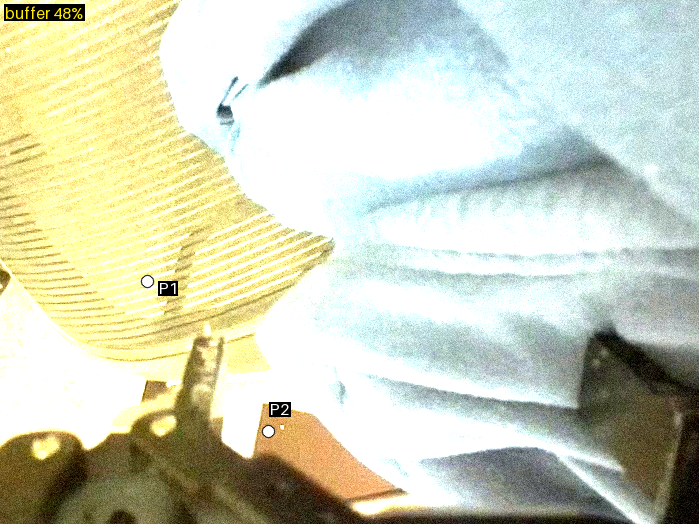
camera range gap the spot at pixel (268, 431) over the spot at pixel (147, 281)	69cm
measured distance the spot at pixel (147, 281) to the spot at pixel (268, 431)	77cm
